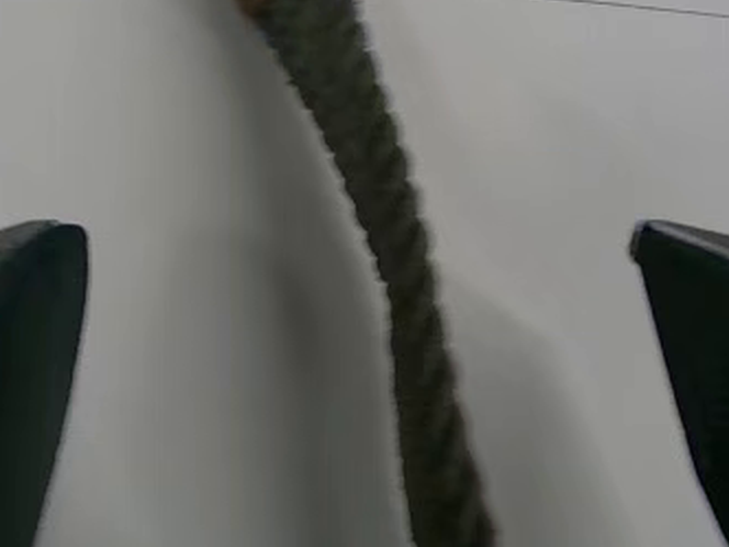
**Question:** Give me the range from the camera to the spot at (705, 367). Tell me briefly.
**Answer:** About 84 millimetres from the camera.

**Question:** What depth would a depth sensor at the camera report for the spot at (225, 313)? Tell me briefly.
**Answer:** The camera is 125 millimetres from the spot at (225, 313).

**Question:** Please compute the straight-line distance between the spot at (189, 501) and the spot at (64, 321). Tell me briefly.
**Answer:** Estimated: 38 millimetres.

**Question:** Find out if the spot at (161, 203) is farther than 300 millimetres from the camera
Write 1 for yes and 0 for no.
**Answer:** 0

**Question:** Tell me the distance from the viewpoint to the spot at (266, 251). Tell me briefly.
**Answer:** That's 129 millimetres.

